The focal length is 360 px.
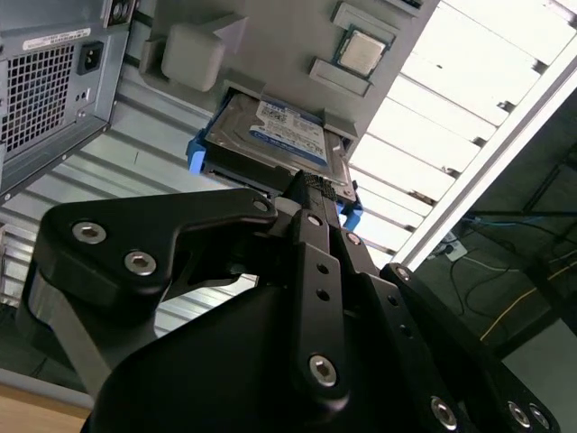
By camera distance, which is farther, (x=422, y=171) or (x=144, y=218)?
(x=422, y=171)

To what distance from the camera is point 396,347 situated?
76 mm

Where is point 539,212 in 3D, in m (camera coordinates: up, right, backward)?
(0.008, 0.856, -1.198)

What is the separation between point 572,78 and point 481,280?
1380 millimetres

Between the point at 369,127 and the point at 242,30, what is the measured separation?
150mm

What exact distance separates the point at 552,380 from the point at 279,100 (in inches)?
72.64

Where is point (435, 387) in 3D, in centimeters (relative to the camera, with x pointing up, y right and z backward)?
(-3.4, 2.9, -7.0)

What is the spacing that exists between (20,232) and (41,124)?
0.250m

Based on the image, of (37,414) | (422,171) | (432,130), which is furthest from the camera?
(37,414)

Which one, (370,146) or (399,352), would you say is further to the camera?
(370,146)

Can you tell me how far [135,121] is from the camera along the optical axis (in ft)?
1.203

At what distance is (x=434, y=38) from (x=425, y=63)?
0.070ft

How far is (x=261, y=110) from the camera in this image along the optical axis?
289mm

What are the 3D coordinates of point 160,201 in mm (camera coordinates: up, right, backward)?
(3, -32, -91)

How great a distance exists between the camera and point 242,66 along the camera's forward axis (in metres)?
0.326

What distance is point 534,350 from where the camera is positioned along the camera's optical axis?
5.381 feet

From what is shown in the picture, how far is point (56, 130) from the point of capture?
0.968 ft

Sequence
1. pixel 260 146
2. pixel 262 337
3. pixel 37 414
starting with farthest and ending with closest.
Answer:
pixel 37 414, pixel 260 146, pixel 262 337

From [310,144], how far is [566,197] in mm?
1399

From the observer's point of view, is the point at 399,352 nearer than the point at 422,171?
Yes

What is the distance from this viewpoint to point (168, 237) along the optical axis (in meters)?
0.081

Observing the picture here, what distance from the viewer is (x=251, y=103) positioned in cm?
29.5

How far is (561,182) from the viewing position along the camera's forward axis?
48.88 inches
